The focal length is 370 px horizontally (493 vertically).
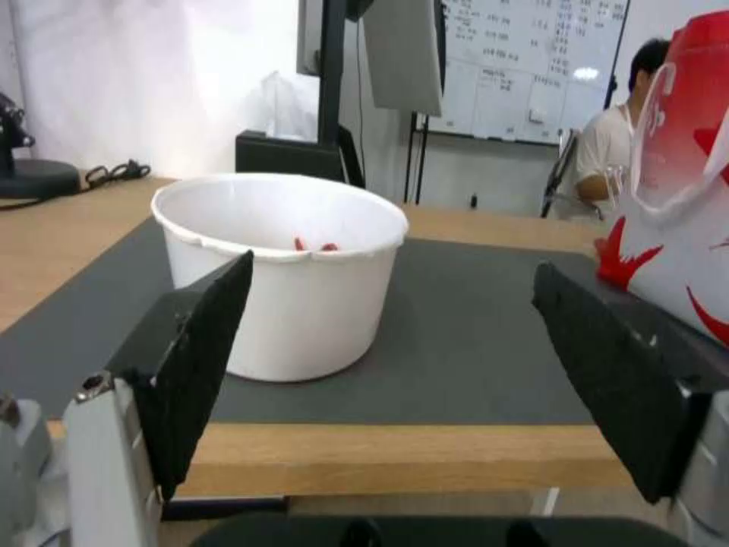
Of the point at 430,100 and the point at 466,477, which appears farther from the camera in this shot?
the point at 430,100

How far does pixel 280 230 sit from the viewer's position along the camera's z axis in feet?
1.477

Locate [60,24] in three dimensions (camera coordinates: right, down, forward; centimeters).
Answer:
(-59.4, -36.8, 71.6)

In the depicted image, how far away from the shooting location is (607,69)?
2.878m

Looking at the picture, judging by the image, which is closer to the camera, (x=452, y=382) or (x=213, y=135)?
(x=452, y=382)

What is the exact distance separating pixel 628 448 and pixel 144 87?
911 millimetres

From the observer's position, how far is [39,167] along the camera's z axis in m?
0.645

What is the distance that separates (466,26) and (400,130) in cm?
72.2

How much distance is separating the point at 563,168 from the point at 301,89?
6.328 ft

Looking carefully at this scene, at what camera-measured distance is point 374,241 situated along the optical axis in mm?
397

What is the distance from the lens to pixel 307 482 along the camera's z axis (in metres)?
0.255

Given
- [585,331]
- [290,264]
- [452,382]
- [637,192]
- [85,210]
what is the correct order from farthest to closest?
[85,210], [637,192], [452,382], [290,264], [585,331]

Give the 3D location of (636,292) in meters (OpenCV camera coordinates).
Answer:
(0.405, 0.019, 0.542)

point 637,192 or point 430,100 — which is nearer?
point 637,192

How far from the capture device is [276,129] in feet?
2.476

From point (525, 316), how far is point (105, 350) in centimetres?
45.2

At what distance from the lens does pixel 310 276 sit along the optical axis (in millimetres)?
273

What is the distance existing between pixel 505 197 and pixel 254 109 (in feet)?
9.489

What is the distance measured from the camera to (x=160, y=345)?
8.3 centimetres

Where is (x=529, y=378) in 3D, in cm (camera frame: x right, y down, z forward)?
(16.1, 7.5, 35.7)

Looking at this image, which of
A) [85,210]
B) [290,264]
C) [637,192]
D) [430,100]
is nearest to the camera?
[290,264]

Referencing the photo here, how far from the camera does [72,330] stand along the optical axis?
0.331m

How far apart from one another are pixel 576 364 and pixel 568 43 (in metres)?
3.349
